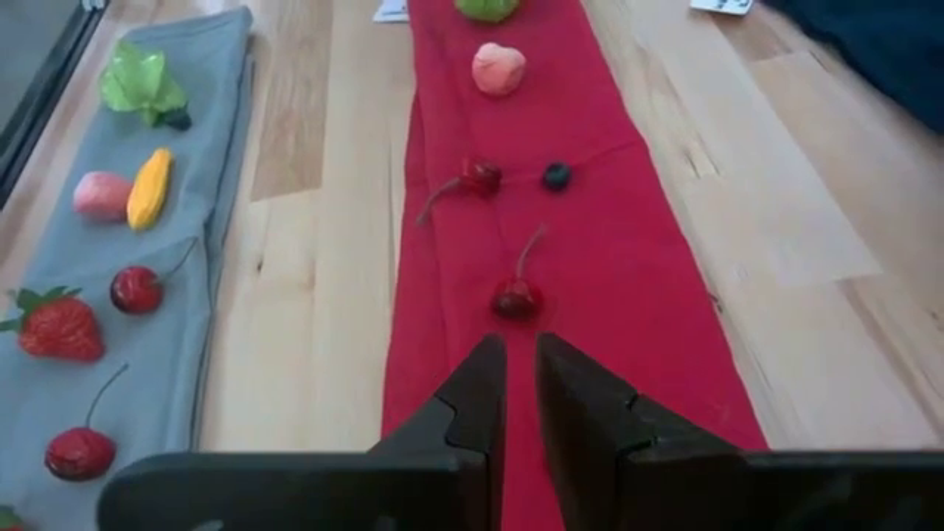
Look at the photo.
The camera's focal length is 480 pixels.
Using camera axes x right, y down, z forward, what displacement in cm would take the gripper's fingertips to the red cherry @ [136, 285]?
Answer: (-18.3, -1.0, 13.3)
